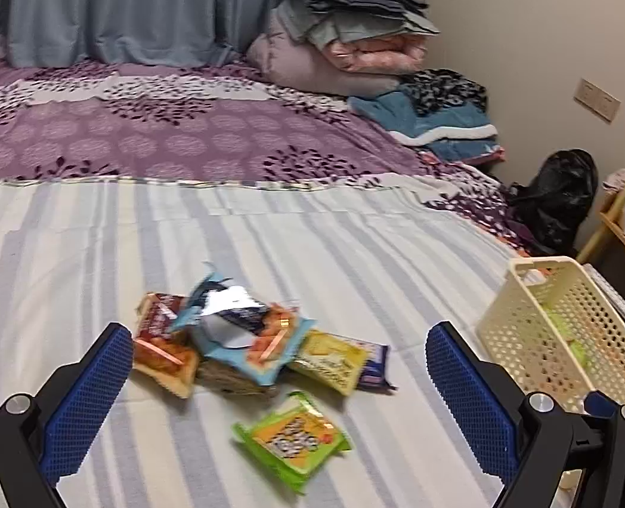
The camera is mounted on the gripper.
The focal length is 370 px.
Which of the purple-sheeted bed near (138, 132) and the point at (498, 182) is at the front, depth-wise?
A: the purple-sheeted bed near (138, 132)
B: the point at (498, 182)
A: the purple-sheeted bed near (138, 132)
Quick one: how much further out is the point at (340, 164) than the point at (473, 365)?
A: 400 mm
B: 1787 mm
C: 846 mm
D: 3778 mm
C: 846 mm
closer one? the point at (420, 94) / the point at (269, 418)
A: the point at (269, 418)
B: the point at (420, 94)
A: the point at (269, 418)
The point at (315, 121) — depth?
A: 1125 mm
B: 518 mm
A: 1125 mm
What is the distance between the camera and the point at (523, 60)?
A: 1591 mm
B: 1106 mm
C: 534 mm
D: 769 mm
B: 1106 mm
